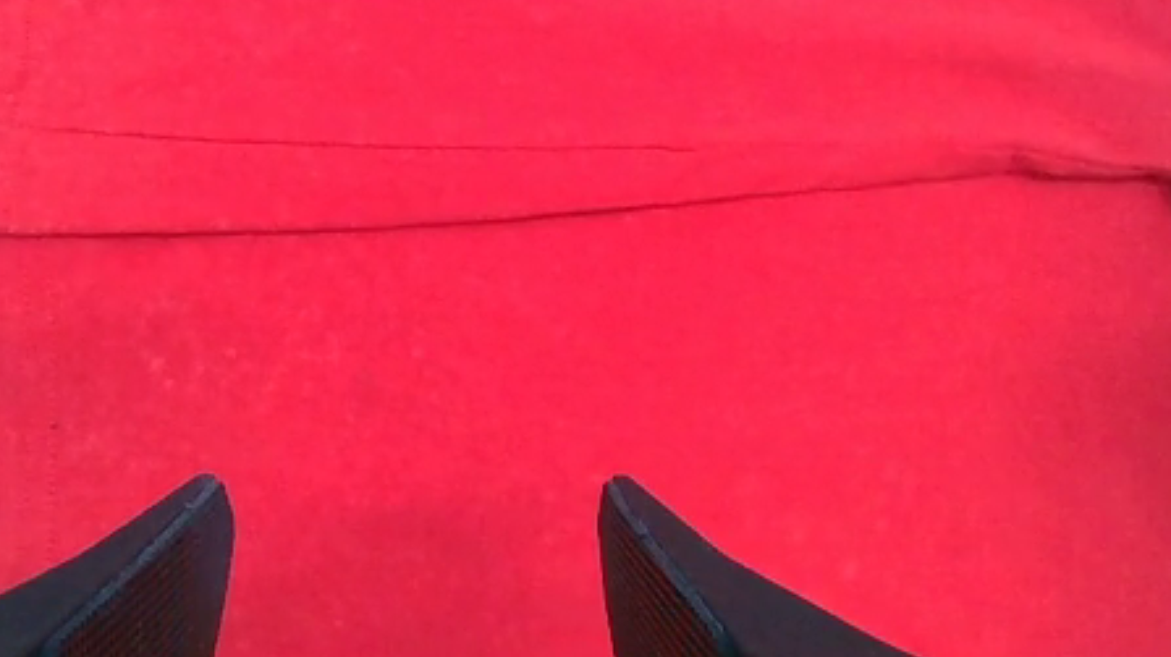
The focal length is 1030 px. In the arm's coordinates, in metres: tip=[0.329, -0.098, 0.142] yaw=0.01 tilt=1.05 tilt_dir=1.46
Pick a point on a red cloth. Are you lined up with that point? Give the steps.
Red cloth: at (407, 187)
Where the gripper would land if lowered straight down: (328, 520)
Offset right in the picture: about 0.020 m
Offset up in the picture: about 0.091 m
Picture right, in the arm's axes = (cos(yaw), sin(yaw)) = (cos(0.01), sin(0.01)) = (1.000, 0.010)
Picture up, in the arm's axes = (-sin(yaw), cos(yaw)) = (-0.010, 1.000)
Move = offset right * picture right + offset up * picture up = 0.020 * (1.000, 0.010) + 0.091 * (-0.010, 1.000) = (0.019, 0.091) m
New position = tip + move = (0.329, -0.098) + (0.019, 0.091) = (0.348, -0.007) m
Distance to move = sqrt(0.019^2 + 0.091^2) = 0.093 m
Lined up (within 0.02 m)? 0.093 >= 0.02, so no
